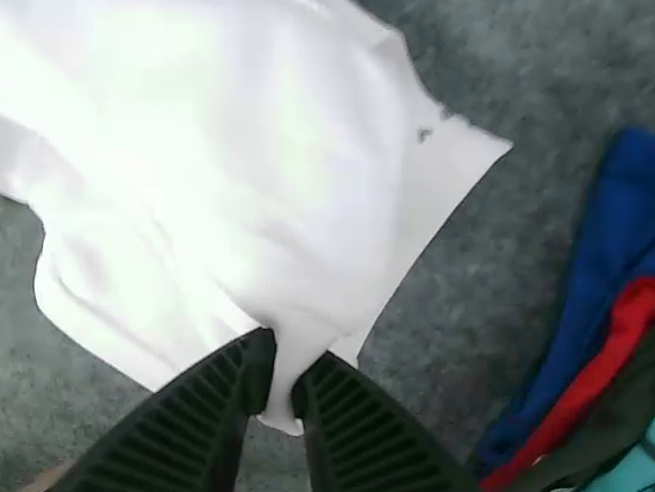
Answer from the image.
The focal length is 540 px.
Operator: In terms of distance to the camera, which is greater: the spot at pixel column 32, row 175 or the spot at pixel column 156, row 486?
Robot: spot at pixel column 32, row 175
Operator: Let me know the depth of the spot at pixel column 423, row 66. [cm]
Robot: 20.5
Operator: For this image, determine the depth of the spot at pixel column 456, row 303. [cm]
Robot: 23.4
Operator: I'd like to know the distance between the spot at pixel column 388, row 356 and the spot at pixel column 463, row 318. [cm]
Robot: 3.7
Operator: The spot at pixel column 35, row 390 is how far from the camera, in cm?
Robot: 23.3
